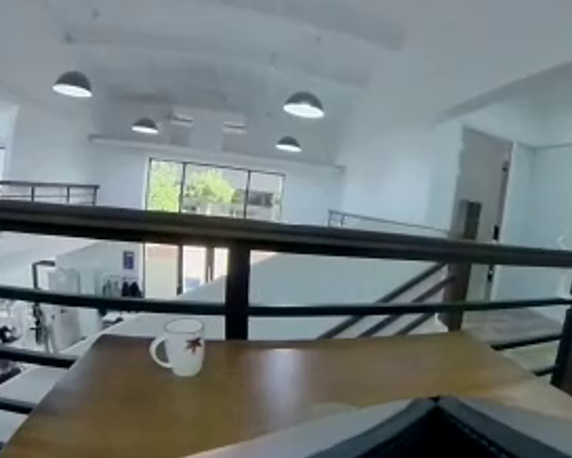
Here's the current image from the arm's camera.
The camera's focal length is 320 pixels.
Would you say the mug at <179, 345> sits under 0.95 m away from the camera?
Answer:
Yes
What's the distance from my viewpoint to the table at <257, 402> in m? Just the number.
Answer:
0.55
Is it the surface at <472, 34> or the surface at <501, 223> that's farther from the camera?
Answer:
surface at <501, 223>
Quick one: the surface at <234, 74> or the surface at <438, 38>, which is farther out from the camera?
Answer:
surface at <234, 74>
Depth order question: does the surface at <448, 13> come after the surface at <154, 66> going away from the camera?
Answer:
No
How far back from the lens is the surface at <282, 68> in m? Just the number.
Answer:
4.96
